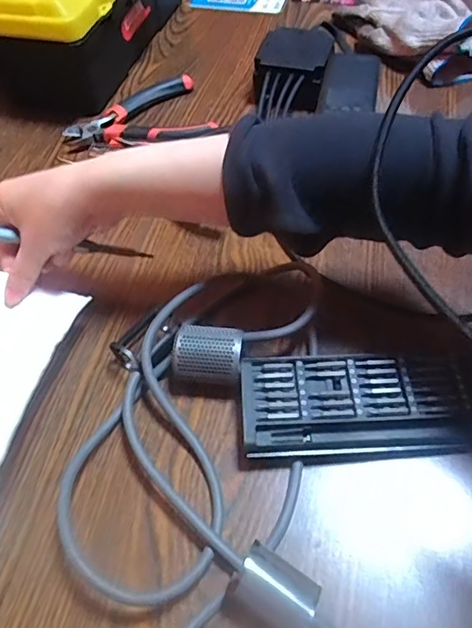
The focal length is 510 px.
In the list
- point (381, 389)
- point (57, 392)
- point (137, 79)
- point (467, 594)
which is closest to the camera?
point (467, 594)

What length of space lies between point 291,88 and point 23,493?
0.422 meters

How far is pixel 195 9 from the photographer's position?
0.667 m

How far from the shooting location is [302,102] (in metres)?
0.509

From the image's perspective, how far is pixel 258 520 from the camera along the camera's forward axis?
32.2cm

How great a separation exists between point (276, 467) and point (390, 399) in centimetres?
8.5

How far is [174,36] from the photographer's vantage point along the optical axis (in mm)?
628

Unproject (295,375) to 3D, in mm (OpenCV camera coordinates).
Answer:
(39, 40, 344)

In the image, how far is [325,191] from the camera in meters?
0.290

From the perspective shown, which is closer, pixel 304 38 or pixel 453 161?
pixel 453 161

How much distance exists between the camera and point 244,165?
286 mm

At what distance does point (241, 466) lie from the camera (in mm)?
336

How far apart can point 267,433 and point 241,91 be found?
390 millimetres

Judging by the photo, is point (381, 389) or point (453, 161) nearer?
point (453, 161)

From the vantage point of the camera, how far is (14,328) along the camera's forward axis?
363 millimetres

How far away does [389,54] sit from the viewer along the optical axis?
54.4 centimetres

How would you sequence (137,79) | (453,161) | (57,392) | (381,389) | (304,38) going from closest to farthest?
(453,161)
(381,389)
(57,392)
(304,38)
(137,79)

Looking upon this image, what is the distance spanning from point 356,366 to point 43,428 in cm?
21.5

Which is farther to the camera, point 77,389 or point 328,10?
point 328,10

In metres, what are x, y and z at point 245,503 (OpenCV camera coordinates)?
(0.006, 0.115, 0.327)

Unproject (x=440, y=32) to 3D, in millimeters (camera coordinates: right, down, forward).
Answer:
(213, -292, 501)

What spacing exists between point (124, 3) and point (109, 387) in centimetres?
42.2
